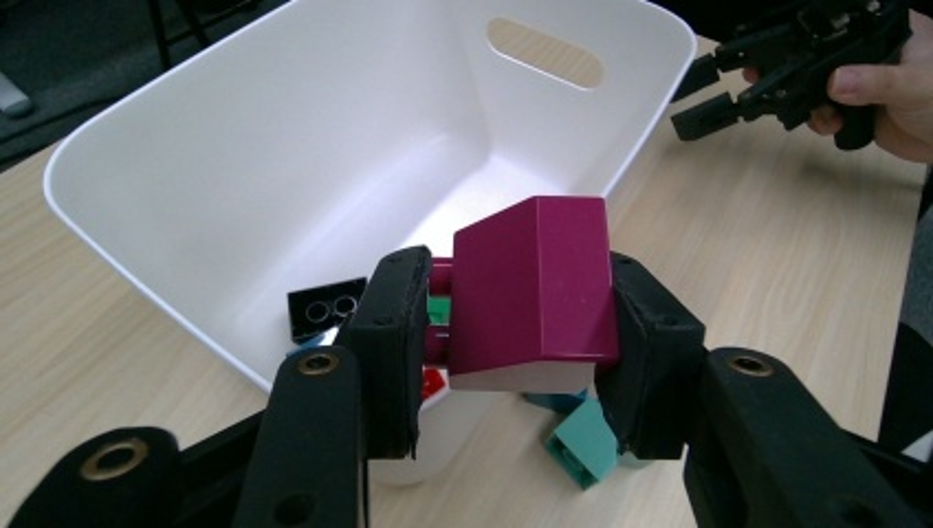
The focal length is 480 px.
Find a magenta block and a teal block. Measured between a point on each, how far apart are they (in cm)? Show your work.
Magenta block: pixel (533, 309), depth ≈ 8.7 cm
Teal block: pixel (582, 445), depth ≈ 23.8 cm
Gap in the image plane ≈ 9.4 cm
Depth gap = 23.8 - 8.7 = 15.1 cm
Distance = √(gap in the image plane² + depth gap²) = √(9.4² + 15.1²) = 17.8 cm
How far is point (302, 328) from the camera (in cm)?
27.7
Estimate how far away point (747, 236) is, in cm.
35.5
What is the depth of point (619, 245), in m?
0.348
